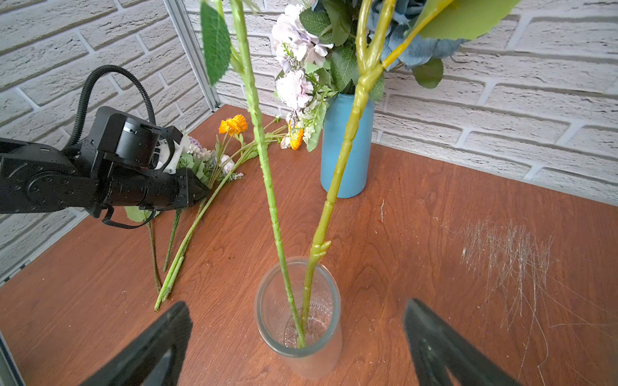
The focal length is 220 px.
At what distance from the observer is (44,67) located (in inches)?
17.74

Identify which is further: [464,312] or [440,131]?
[440,131]

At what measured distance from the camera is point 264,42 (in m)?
0.574

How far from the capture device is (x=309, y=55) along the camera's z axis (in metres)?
0.243

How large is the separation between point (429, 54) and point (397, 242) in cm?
29.5

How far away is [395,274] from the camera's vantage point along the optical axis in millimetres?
359

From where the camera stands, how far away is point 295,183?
20.10 inches

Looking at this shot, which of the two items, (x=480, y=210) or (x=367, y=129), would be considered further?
(x=480, y=210)

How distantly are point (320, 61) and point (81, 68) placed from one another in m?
0.587

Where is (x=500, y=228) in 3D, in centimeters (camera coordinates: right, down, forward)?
(36.5, 6.7, 38.6)

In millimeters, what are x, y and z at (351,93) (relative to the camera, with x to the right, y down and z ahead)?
(77, -125, 305)

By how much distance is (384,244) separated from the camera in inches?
15.46

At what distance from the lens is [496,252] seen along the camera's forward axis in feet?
1.185

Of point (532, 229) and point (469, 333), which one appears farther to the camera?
point (532, 229)

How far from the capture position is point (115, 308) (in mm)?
382

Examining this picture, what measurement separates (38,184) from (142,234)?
0.274 metres

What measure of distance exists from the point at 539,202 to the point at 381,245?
31.1 cm

